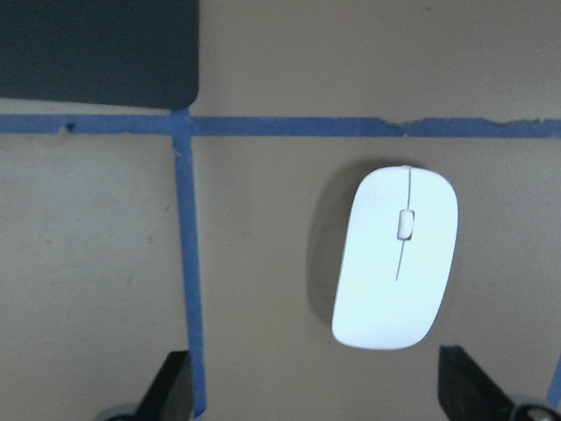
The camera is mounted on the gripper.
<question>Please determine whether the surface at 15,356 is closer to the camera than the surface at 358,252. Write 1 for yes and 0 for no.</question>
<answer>0</answer>
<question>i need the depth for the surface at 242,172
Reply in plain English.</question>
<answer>About 216 mm from the camera.</answer>
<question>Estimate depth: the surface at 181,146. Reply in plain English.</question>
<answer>Estimated at 212 mm.</answer>
